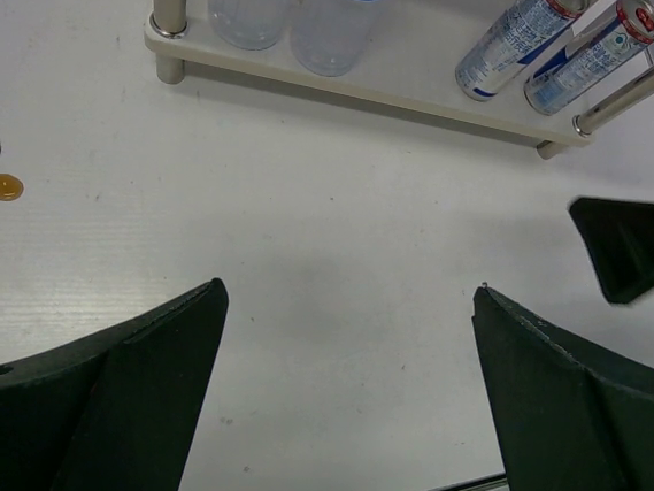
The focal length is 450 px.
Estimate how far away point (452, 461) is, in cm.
42.5
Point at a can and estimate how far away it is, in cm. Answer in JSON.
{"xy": [553, 1], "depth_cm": 37.0}
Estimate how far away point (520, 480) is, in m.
0.104
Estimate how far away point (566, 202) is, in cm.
58.7
